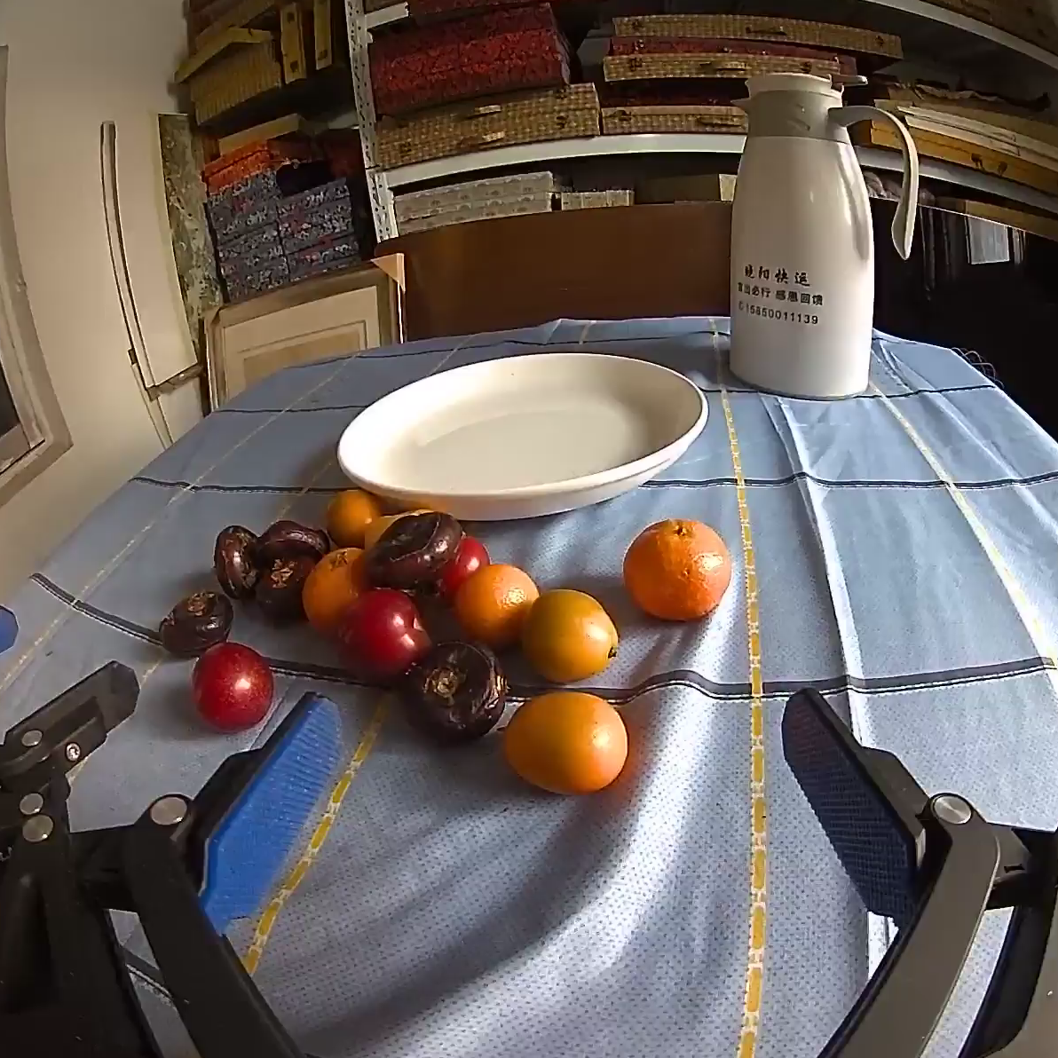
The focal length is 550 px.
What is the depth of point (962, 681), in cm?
18.4
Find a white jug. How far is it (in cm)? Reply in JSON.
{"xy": [804, 266], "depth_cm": 37.8}
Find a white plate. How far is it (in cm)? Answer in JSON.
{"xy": [508, 438], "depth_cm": 40.4}
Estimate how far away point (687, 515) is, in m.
0.307
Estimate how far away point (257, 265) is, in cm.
127.7
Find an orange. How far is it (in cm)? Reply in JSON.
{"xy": [567, 743], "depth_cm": 16.4}
